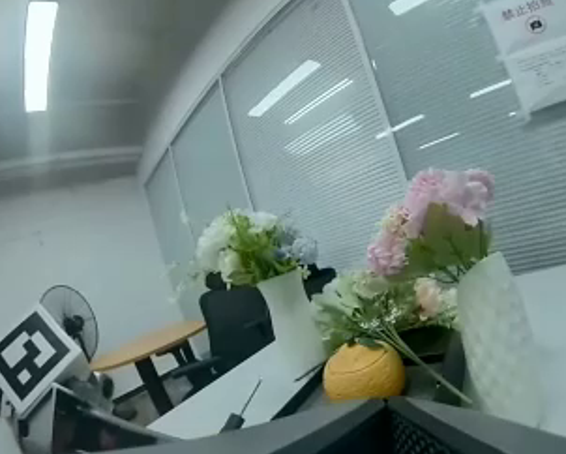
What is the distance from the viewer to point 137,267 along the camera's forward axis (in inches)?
146.39

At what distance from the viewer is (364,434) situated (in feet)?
0.260

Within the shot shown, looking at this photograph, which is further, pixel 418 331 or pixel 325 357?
pixel 325 357

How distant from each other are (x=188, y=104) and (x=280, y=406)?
2761mm

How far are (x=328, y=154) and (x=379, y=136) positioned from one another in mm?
313

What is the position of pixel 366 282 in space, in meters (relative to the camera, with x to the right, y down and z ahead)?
(0.073, 0.050, 0.246)

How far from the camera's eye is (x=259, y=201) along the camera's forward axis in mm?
1975

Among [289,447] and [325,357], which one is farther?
[325,357]

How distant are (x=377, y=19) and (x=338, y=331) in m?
1.363

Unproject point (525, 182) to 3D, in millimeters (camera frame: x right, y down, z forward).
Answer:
(827, -186, 749)

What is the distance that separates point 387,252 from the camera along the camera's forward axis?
9.24 inches

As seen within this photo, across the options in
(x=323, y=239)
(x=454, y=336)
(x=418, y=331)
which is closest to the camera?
(x=454, y=336)

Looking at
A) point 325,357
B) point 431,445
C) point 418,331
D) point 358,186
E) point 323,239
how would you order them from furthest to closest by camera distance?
1. point 323,239
2. point 358,186
3. point 325,357
4. point 418,331
5. point 431,445

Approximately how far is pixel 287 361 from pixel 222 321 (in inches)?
64.37

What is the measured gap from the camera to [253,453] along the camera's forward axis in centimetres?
6.5

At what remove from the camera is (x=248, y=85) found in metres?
1.925

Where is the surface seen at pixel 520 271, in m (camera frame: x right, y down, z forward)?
(0.858, 0.150, 0.786)

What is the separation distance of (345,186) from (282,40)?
1.017 m

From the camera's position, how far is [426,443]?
0.205 ft

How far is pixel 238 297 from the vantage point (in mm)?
1930

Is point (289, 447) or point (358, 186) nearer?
point (289, 447)

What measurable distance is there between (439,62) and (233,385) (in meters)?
1.310

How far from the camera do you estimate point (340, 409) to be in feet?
0.292
